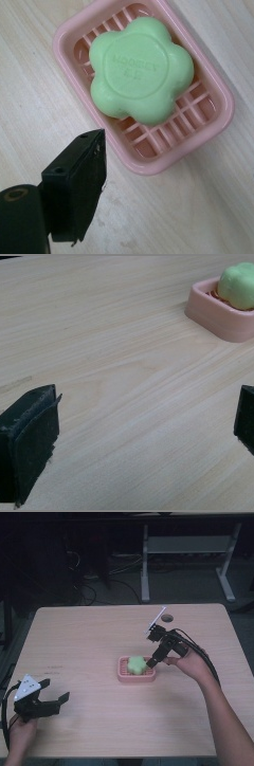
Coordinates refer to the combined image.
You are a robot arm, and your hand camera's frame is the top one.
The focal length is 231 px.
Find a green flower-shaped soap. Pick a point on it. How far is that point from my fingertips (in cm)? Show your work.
Where the fingertips would meet: at (176, 140), depth ≈ 11.2 cm
Green flower-shaped soap: at (141, 70), depth ≈ 13.1 cm
Ahead = object depth − fingertip depth = 13.1 − 11.2 = 1.9 cm
Right of the fingertips ≈ -1.9 cm
Down from the fingertips ≈ -3.9 cm
Total distance = √(ahead² + right² + down²) = √(1.9² + (-1.9)² + (-3.9)²) = 4.7 cm
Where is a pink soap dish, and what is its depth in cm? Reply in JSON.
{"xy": [213, 123], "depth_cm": 14.8}
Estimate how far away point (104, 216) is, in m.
0.18
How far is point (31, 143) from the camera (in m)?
0.19
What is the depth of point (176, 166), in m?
0.18
